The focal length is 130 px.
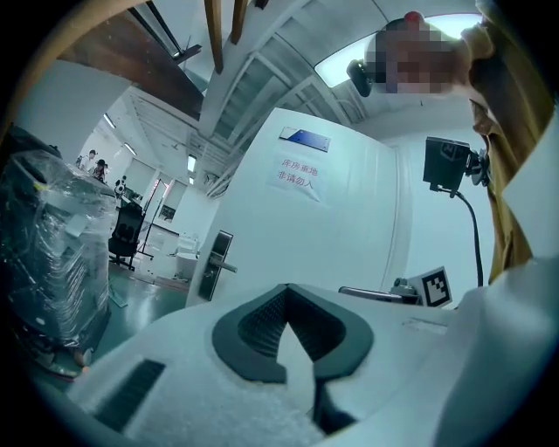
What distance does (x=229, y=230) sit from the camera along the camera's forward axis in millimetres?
580

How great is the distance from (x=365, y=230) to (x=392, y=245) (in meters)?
0.179

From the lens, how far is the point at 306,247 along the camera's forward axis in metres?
0.562

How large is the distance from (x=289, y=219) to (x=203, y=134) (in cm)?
223.8

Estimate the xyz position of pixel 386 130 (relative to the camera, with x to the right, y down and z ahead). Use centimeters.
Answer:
(83.1, -72.7, 75.5)

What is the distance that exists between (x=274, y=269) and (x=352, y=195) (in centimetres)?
50.9

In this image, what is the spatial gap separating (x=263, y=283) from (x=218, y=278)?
20.6 centimetres

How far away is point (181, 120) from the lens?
57.76 inches

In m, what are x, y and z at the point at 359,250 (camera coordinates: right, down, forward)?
(0.360, 0.131, 0.554)

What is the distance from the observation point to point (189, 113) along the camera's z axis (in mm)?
1297

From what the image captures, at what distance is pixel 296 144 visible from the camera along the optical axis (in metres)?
0.658

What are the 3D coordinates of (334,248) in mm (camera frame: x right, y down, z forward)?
(233, 118, 559)

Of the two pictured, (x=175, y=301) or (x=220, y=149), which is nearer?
(x=175, y=301)

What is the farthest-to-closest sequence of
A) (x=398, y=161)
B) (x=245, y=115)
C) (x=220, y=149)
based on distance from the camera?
(x=220, y=149), (x=245, y=115), (x=398, y=161)

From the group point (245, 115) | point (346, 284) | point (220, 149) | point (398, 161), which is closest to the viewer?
point (346, 284)

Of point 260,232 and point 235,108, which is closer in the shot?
point 260,232

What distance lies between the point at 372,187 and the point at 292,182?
0.435m

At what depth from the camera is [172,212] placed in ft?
14.231

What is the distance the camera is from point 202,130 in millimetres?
1634

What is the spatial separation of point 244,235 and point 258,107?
1279mm

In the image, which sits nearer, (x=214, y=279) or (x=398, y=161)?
(x=214, y=279)

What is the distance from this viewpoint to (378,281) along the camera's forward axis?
0.521 m

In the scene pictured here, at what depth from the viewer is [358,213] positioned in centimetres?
58.7
